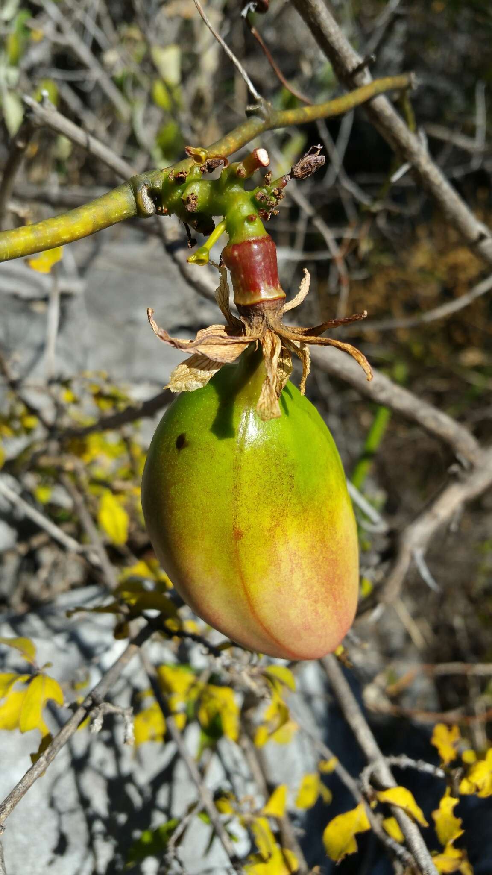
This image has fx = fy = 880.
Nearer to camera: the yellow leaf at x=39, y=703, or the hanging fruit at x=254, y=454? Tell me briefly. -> Should be the hanging fruit.
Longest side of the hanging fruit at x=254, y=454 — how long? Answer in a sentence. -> My estimate is 14.6cm.
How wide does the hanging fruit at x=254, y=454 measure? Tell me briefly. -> Best guess: 5.7cm.
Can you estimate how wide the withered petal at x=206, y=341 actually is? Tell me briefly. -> Around 0.9cm, I'd say.
